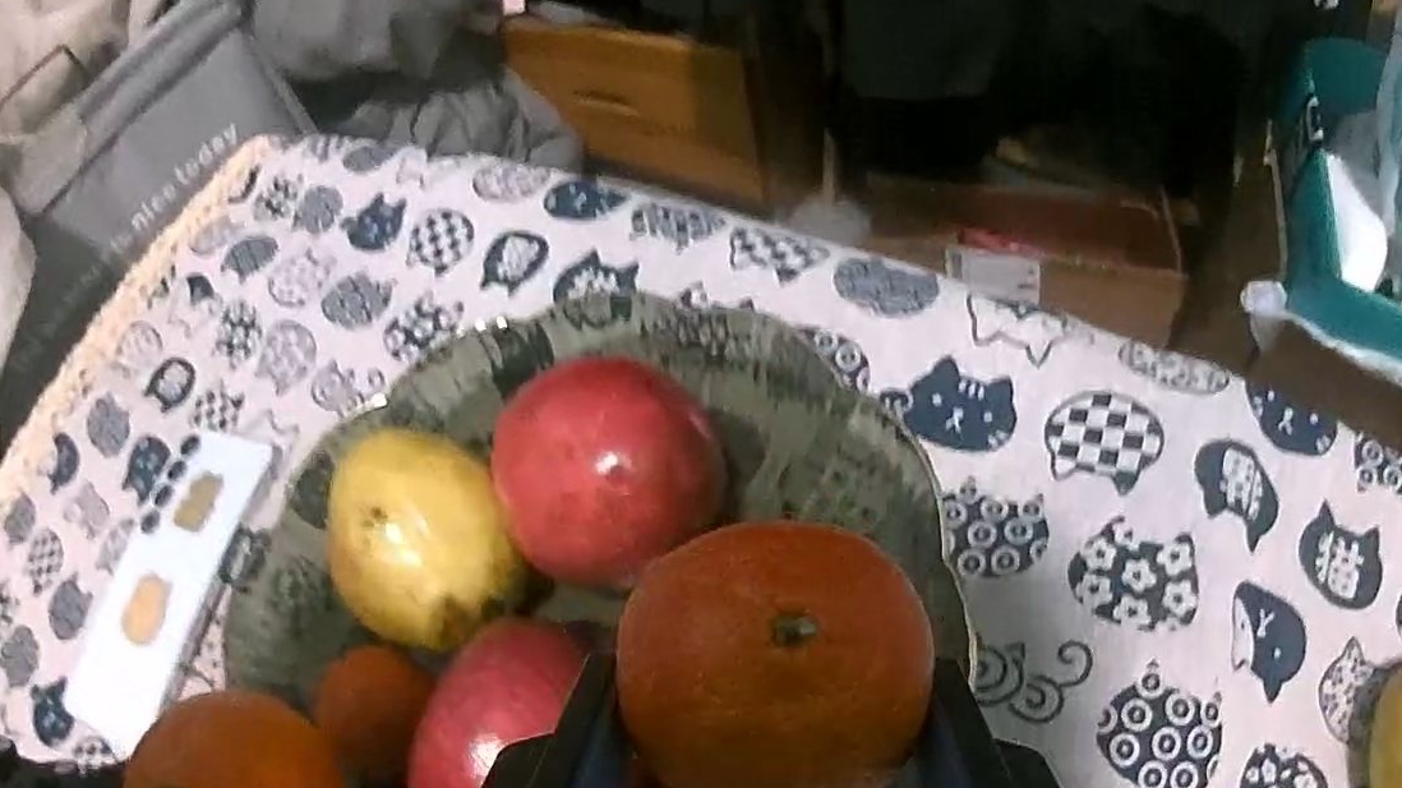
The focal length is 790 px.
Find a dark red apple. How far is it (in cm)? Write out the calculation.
Pixel: (608, 465)
Endpoints: (510, 533), (694, 399)
Apparent size = sqrt((694 - 510)^2 + (533 - 399)^2) = 228 px
Actual size ≈ 6.7 cm
Distance from the camera = focal length * actual size / apparent size = 790 * 6.7 / 228 = 23.2 cm
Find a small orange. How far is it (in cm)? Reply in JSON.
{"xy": [373, 695], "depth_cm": 21.8}
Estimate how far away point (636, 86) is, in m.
0.74
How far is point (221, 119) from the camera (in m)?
0.41
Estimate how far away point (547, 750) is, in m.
0.09
